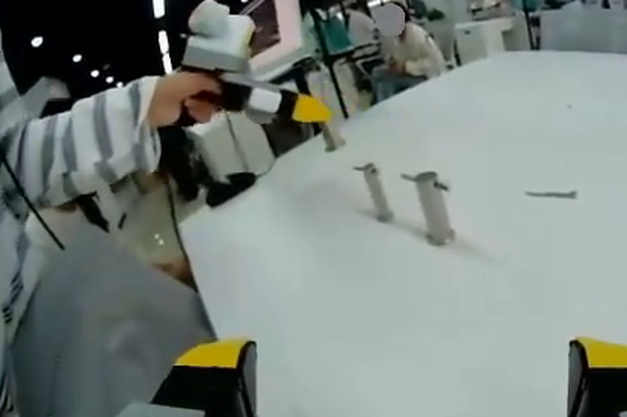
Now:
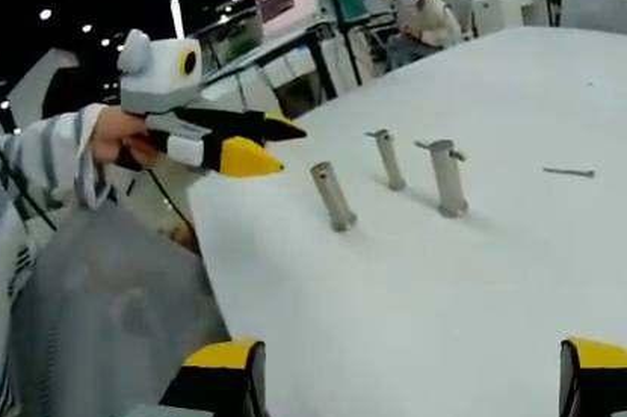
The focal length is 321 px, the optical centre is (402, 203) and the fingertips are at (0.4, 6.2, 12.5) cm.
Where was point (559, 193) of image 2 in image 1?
[543, 215]
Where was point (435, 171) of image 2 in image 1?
[421, 202]
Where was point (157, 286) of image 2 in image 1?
[153, 317]
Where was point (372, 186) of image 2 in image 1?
[361, 218]
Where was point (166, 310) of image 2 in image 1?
[163, 340]
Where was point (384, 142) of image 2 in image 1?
[371, 176]
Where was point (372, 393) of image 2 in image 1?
[367, 409]
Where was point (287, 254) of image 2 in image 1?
[280, 283]
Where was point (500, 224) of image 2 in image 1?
[486, 249]
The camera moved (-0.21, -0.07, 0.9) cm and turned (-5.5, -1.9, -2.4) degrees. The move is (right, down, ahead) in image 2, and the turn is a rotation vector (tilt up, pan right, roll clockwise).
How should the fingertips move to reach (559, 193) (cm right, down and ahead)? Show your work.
Same point in image 1: (543, 215)
Lens distortion: too large to triangulate
Depth: about 26.0 cm
Right of the camera: about 13.9 cm
Down from the camera: about -0.9 cm
From the fingertips = (right, down, depth) - fingertips = (13.9, -0.9, 26.0) - (0.4, 6.2, 12.5) = (13.5, -7.1, 13.5) cm
Is that point where the fingertips would close? no
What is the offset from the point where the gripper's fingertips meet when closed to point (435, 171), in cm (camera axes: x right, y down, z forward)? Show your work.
Same point in image 1: (421, 202)
Lens distortion: small
Corrected for the turn = (421, 202) rotated by (5.5, 1.9, 2.4) degrees = (433, 172)
Parallax in x = 433 - 435 = -2 px, too small to triangulate
Depth: about 25.6 cm
Right of the camera = (x - centre x) * depth / focal length = (435 - 402) * 25.6 / 321 = 2.6 cm
Down from the camera = (y - centre y) * depth / focal length = (171 - 203) * 25.6 / 321 = -2.6 cm
From the fingertips = (right, down, depth) - fingertips = (2.6, -2.6, 25.6) - (0.4, 6.2, 12.5) = (2.2, -8.8, 13.1) cm
Is that point where the fingertips would close? no
